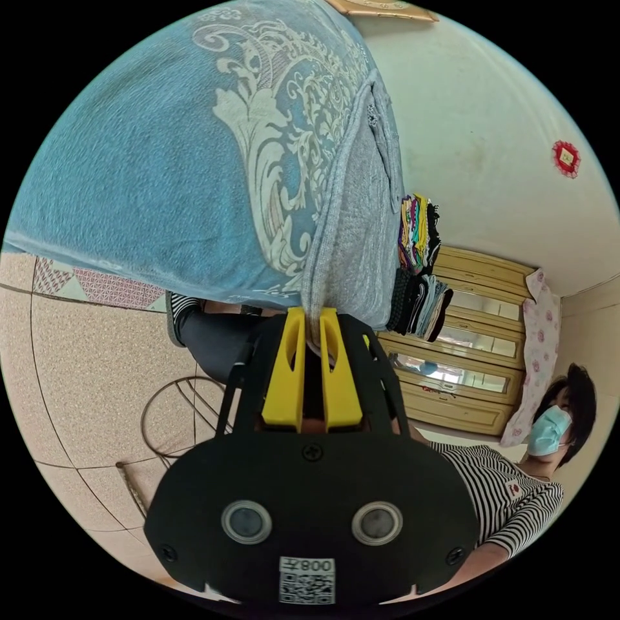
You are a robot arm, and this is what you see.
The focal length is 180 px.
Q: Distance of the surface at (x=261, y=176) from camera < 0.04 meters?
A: No.
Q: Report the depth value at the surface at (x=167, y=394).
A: About 0.449 meters.
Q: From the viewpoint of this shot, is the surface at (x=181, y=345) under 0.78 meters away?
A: Yes.
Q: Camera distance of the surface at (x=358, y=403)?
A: About 0.066 meters.
